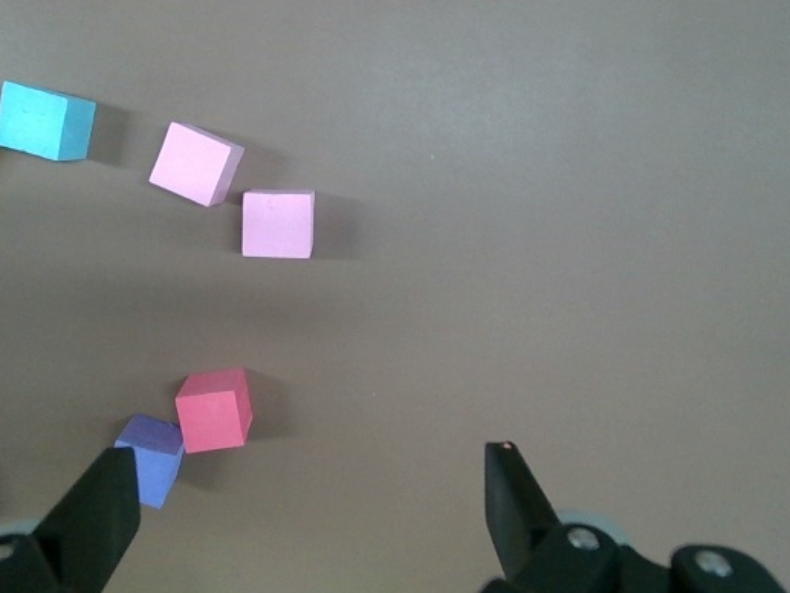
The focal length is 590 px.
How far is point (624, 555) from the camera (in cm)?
10.1
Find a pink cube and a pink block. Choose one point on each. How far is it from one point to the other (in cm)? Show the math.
Pink cube: at (214, 408), depth ≈ 57.2 cm
Pink block: at (197, 164), depth ≈ 53.4 cm
Gap in the image plane ≈ 23.3 cm
Depth gap = 57.2 - 53.4 = 3.8 cm
Total distance = sqrt(gap in the image plane^2 + depth gap^2) = sqrt(23.3^2 + 3.8^2) = 23.6 cm
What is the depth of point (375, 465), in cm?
64.4
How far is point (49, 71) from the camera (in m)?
0.587
